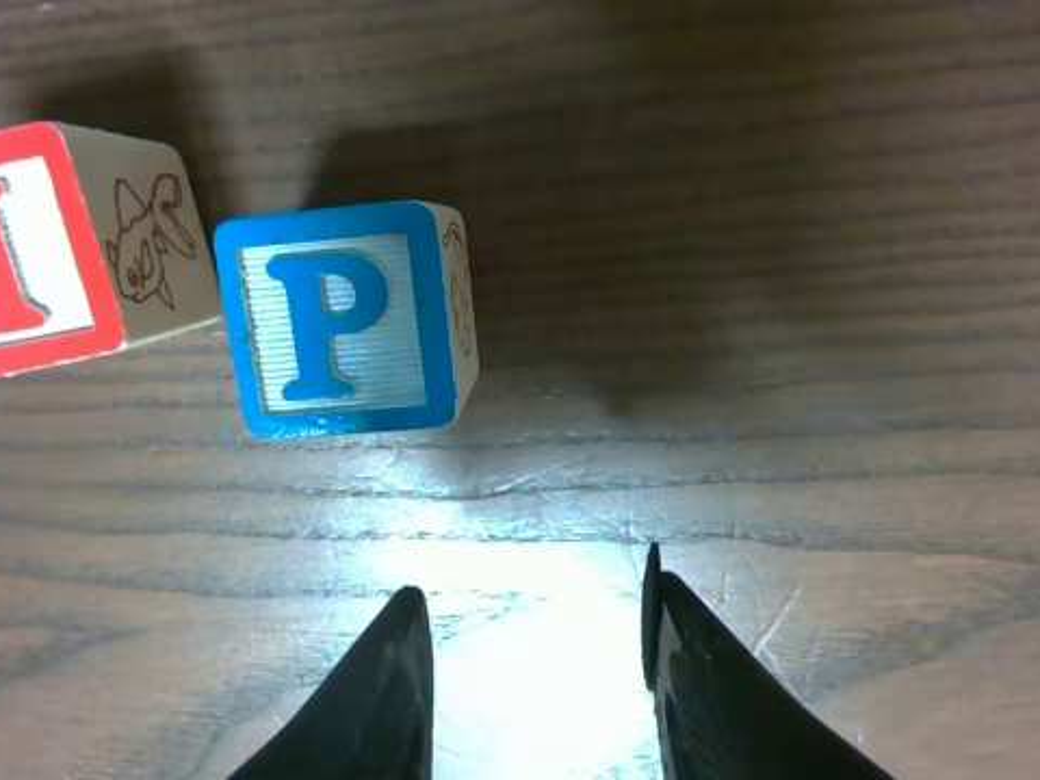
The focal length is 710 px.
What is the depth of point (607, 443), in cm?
12.5
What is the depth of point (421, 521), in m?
0.130
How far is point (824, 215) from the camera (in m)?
0.115
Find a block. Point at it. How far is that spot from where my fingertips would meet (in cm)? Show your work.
Where the fingertips would meet: at (520, 644), depth ≈ 9.5 cm
Block: at (35, 224), depth ≈ 9.1 cm
Ahead = object depth - fingertip depth = 9.1 - 9.5 = -0.4 cm
Right of the fingertips ≈ -6.3 cm
Down from the fingertips ≈ -5.6 cm
Total distance = √(ahead² + right² + down²) = √((-0.4)² + (-6.3)² + (-5.6)²) = 8.4 cm
